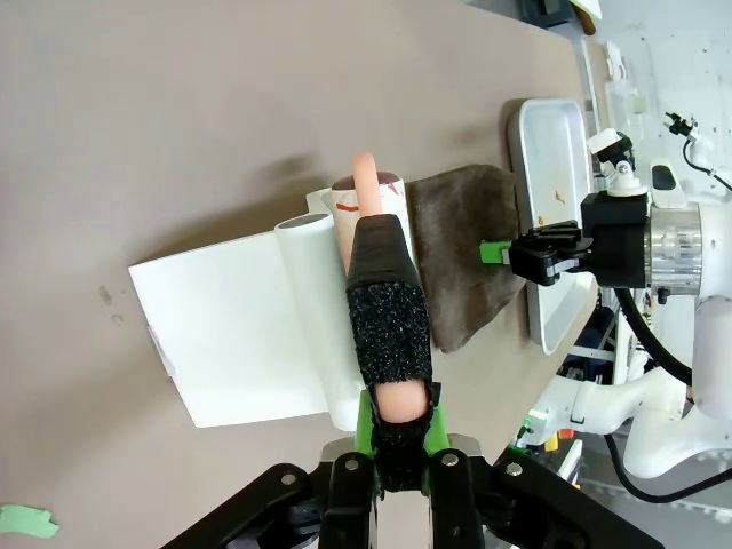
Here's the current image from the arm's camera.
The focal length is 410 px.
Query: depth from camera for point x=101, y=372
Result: Approx. 18.3 cm
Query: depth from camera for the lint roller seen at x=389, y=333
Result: Approx. 10.5 cm
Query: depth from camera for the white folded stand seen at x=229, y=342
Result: Approx. 20.2 cm
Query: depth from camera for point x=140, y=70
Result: Approx. 18.0 cm
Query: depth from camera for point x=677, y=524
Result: Approx. 204.3 cm
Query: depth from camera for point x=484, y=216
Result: Approx. 41.5 cm
